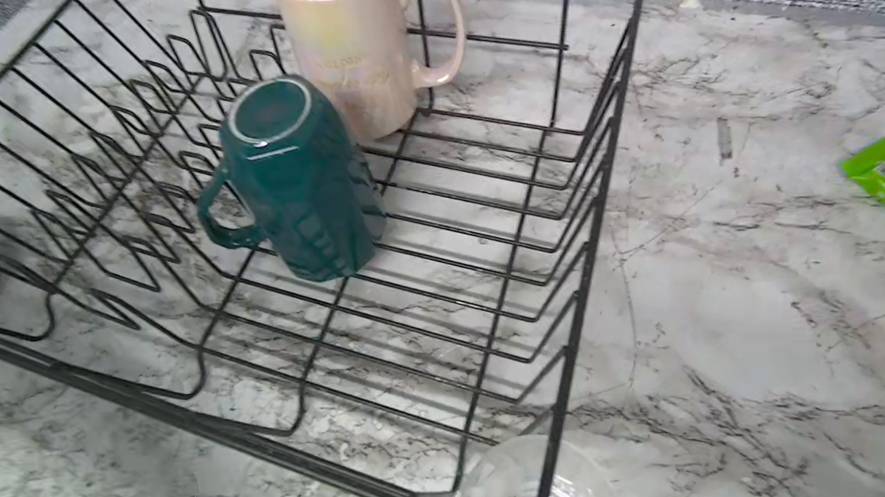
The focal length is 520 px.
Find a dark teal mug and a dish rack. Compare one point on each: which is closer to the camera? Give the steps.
Dark teal mug: pixel (292, 164), depth ≈ 29.0 cm
Dish rack: pixel (358, 377), depth ≈ 35.6 cm
Compare the depths: 29.0 < 35.6
Closer: dark teal mug
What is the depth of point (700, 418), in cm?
31.7
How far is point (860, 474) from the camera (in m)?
0.291
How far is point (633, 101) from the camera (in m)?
0.450
